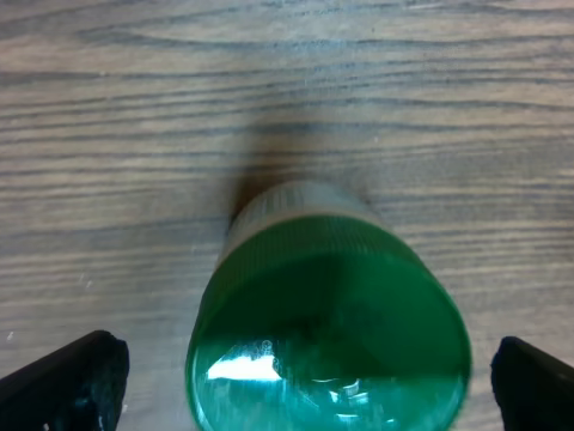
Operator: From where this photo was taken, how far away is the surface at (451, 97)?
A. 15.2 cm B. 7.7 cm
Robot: A
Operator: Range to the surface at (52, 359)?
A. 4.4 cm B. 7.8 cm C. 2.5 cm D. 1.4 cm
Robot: B
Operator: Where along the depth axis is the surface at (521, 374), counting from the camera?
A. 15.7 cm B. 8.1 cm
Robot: B
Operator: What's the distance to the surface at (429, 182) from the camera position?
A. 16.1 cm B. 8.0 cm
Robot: A
